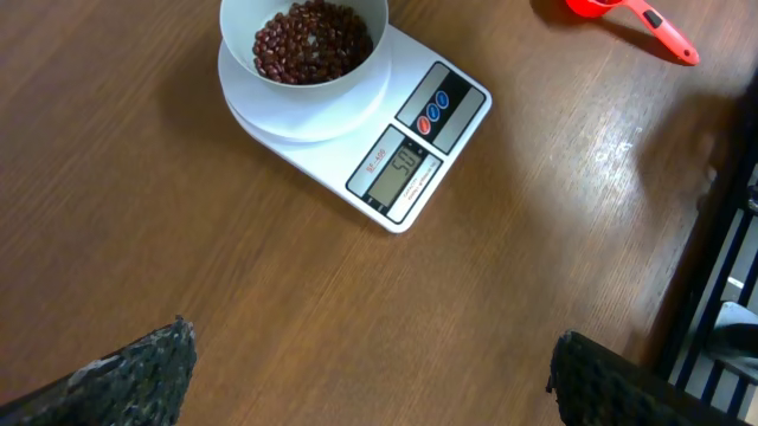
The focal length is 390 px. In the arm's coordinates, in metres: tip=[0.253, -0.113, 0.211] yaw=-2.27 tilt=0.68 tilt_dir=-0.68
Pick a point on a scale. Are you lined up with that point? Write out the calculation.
Scale: pixel (409, 137)
Where the gripper would land if it went straight down: (381, 317)
Error right in the image ≈ 0.022 m
Error up in the image ≈ 0.148 m
Image right, in the arm's axes = (cos(yaw), sin(yaw)) = (cos(-2.27), sin(-2.27)) = (-0.644, -0.765)
Image up, in the arm's axes = (-sin(yaw), cos(yaw)) = (0.765, -0.644)
Move = error right × image right + error up × image up = 0.022 × (-0.644, -0.765) + 0.148 × (0.765, -0.644) = (0.099, -0.112) m
Target = tip + move = (0.253, -0.113) + (0.099, -0.112) = (0.352, -0.225) m
Distance to move = √(0.099² + (-0.112)²) = 0.149 m
Lined up (within 0.02 m)? 0.149 ≥ 0.02, so no
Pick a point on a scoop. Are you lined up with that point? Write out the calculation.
Scoop: pixel (670, 38)
Where the gripper would land if it went straight down: (381, 317)
Error right in the image ≈ 0.271 m
Error up in the image ≈ 0.258 m
Image right, in the arm's axes = (cos(yaw), sin(yaw)) = (cos(-2.27), sin(-2.27)) = (-0.644, -0.765)
Image up, in the arm's axes = (-sin(yaw), cos(yaw)) = (0.765, -0.644)
Move = error right × image right + error up × image up = 0.271 × (-0.644, -0.765) + 0.258 × (0.765, -0.644) = (0.023, -0.373) m
Target = tip + move = (0.253, -0.113) + (0.023, -0.373) = (0.276, -0.486) m
Distance to move = √(0.023² + (-0.373)²) = 0.374 m
Lined up (within 0.02 m)? 0.374 ≥ 0.02, so no
